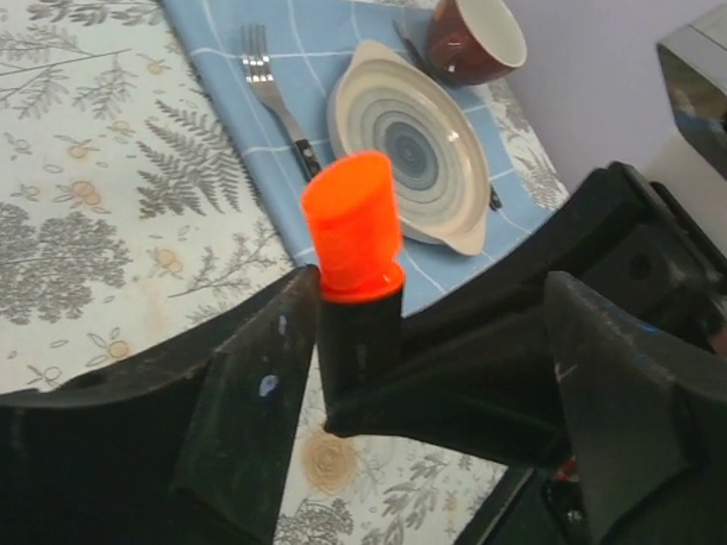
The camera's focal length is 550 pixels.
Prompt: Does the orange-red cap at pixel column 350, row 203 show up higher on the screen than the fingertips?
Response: Yes

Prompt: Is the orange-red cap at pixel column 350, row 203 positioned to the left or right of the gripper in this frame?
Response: Left

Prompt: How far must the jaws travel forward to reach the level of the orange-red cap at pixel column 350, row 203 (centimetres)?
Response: ~0.8 centimetres

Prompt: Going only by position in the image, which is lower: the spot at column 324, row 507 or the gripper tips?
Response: The spot at column 324, row 507

